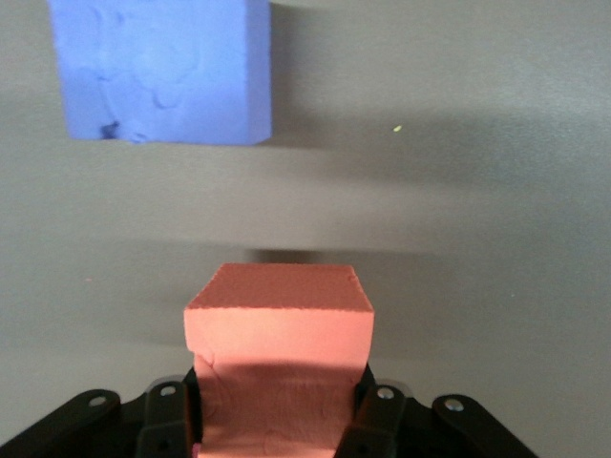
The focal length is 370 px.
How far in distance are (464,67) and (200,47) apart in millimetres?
118

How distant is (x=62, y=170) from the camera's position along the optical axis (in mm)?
188

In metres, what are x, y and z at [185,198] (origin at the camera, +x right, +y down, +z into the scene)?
(-0.063, -0.018, 0.190)

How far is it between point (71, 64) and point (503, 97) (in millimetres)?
173

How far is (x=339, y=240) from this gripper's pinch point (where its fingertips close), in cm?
7.0

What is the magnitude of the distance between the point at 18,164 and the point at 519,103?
248 mm

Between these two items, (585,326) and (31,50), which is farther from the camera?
(585,326)

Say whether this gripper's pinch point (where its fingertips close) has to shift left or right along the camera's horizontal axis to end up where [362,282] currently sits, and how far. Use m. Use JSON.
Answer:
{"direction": "right", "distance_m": 0.039}

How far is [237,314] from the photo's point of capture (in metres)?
0.118

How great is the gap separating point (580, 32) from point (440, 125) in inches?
2.68

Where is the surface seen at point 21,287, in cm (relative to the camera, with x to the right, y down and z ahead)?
(-16.4, 3.1, 20.9)

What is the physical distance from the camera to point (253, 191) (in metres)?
0.187

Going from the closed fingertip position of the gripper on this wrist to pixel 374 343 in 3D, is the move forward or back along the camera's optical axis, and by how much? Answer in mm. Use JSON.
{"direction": "forward", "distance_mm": 47}

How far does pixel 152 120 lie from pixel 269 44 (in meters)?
0.074

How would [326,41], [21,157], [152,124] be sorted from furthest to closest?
[21,157], [326,41], [152,124]

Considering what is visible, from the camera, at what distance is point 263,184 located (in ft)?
0.610

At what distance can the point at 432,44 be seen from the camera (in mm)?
163

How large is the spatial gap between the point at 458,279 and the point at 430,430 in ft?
0.351

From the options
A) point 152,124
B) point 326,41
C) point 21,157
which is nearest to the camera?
point 152,124

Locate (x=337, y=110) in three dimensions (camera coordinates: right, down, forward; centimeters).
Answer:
(1.4, -5.8, 17.4)

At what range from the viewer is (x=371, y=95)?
17.1 centimetres

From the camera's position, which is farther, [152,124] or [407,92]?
[407,92]

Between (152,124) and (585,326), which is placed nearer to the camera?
(152,124)

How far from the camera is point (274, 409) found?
128 millimetres

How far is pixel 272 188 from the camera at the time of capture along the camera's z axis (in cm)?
18.6

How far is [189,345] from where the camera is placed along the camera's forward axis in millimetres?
119

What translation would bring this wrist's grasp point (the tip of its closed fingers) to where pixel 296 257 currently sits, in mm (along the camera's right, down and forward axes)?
(4, -49, 33)
